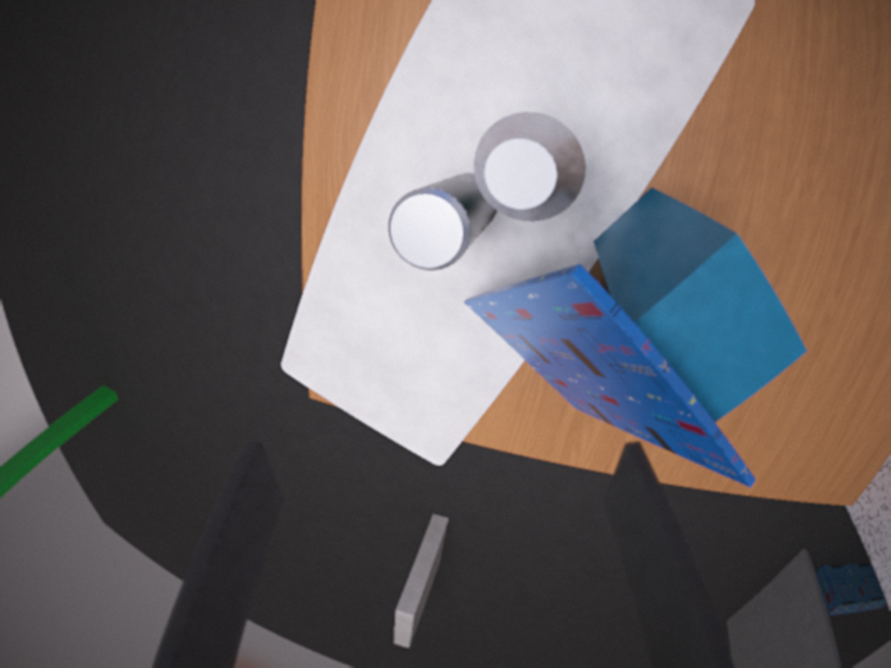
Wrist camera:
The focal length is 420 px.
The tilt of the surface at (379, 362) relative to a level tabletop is 0°.
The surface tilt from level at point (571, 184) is 64°.
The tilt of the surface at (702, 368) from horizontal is 0°.
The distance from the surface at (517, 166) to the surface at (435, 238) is 9 cm.
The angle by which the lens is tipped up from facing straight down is 30°.
